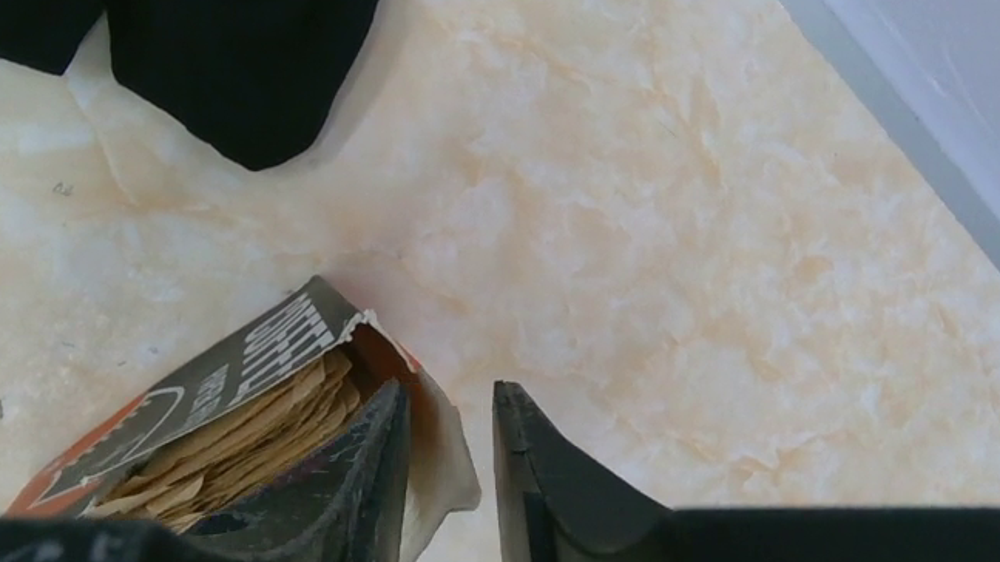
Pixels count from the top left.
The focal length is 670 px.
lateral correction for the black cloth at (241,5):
left
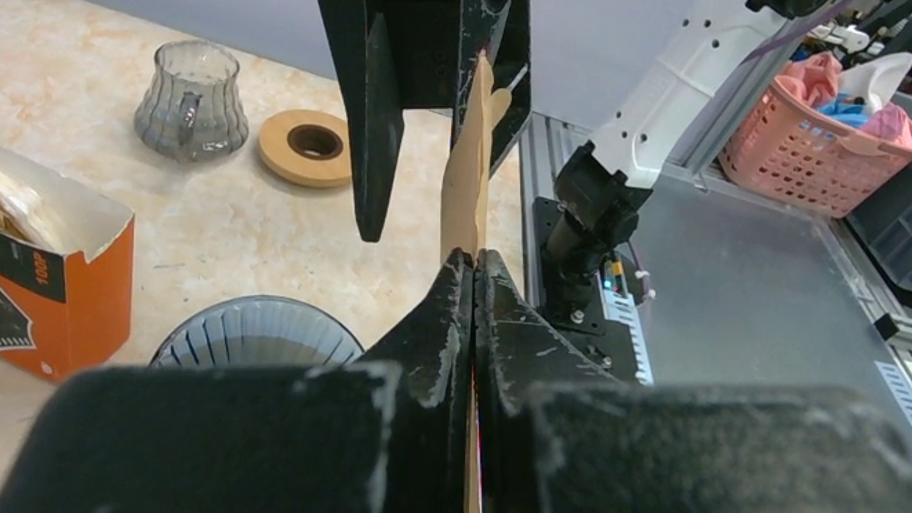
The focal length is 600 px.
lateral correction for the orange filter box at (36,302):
left
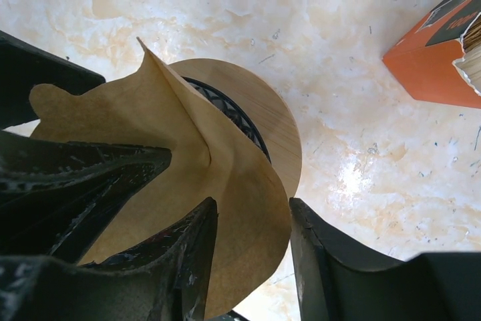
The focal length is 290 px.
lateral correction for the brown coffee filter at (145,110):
left
